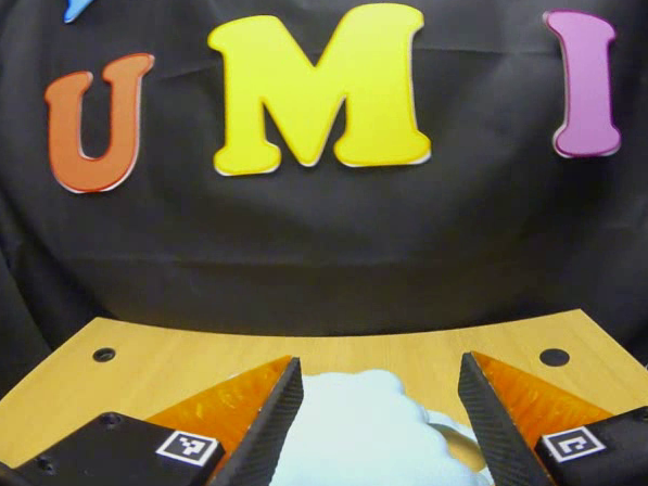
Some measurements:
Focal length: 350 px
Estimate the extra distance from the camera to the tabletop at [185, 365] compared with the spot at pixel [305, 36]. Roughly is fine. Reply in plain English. Approximately 10 cm.
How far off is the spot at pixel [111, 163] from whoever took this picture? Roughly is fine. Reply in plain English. 53 cm or so.
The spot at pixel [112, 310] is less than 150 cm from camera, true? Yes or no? yes
